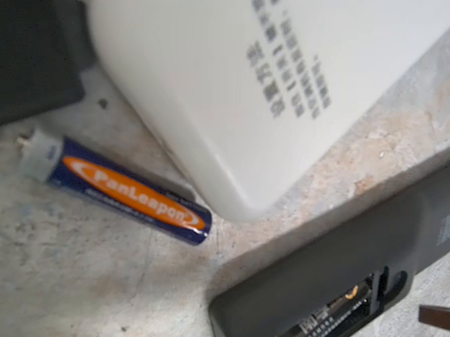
**What is the longest measurement of the blue-and-orange battery located at (58,161) (mm)?**
42 mm

**Estimate the camera's range to the blue-and-orange battery located at (58,161). Give it in mm.**
61 mm

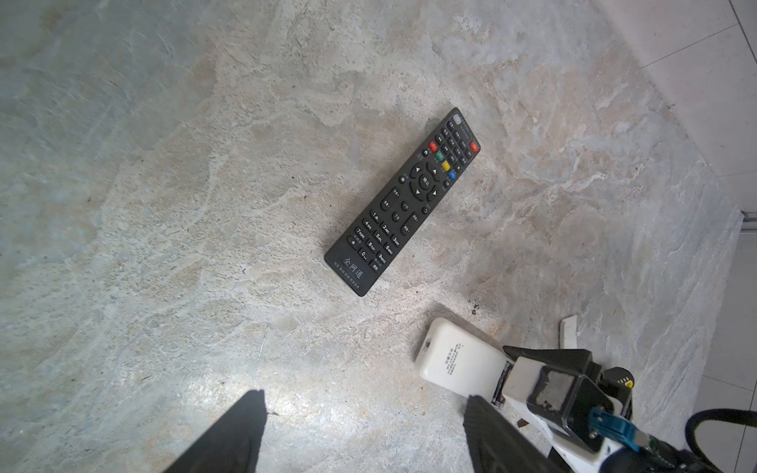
**What is the longest measurement of the black remote located at (369,245) (mm)?**
173 mm

**Estimate the camera's range to the black remote located at (369,245). Give it in mm.**
208 mm

